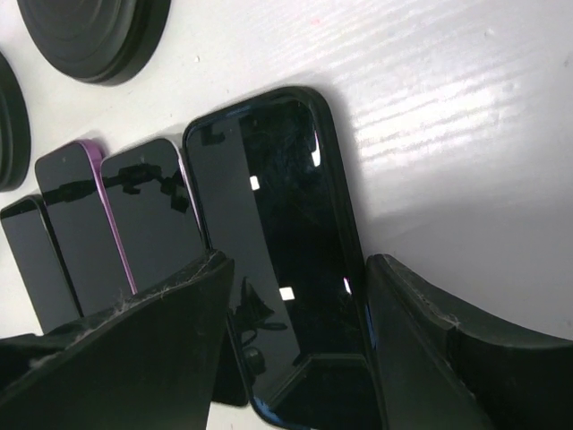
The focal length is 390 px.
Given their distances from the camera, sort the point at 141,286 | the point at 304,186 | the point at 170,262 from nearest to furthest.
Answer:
the point at 304,186
the point at 170,262
the point at 141,286

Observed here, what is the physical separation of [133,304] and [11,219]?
0.271m

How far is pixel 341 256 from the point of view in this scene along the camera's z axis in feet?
0.480

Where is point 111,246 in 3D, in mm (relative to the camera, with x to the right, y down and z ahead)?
(-103, 19, 233)

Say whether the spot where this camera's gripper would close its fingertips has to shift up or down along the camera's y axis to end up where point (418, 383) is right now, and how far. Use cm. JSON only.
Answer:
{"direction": "down", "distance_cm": 2.2}

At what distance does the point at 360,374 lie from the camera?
6.04 inches

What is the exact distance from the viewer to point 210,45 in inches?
6.82

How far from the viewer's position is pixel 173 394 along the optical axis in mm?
89

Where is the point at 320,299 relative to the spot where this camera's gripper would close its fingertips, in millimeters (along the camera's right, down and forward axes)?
(9, 16, 6)

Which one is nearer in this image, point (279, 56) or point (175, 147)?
point (279, 56)

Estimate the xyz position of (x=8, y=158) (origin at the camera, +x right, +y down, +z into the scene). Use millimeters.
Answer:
(-194, -40, 277)

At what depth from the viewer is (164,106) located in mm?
198

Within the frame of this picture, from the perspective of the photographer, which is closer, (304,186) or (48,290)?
(304,186)

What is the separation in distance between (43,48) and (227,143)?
0.136 metres

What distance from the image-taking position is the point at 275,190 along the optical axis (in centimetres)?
15.6

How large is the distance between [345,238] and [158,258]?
0.113m

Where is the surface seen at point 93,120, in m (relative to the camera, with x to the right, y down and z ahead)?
(-0.114, -0.056, 0.233)

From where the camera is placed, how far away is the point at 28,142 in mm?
277

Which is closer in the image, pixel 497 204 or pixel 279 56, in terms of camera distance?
pixel 497 204

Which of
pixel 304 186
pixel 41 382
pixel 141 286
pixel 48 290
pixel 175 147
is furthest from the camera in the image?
pixel 48 290

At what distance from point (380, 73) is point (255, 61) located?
56mm

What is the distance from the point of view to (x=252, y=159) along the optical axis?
158mm

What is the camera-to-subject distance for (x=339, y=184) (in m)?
0.145

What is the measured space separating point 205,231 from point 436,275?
0.346 ft

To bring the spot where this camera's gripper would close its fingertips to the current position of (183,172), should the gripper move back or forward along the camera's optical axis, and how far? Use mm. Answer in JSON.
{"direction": "forward", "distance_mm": 36}

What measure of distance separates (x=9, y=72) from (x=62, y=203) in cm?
10.1

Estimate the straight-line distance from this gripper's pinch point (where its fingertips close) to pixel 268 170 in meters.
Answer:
0.038
